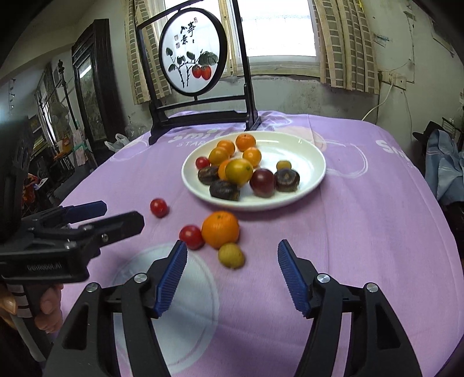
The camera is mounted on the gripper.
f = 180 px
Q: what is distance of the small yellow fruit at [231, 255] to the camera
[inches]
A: 7 inches
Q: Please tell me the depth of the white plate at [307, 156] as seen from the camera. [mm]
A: 317 millimetres
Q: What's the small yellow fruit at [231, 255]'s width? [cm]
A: 3 centimetres
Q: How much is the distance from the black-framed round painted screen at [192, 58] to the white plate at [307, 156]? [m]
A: 0.41 metres
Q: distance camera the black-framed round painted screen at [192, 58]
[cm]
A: 38 centimetres
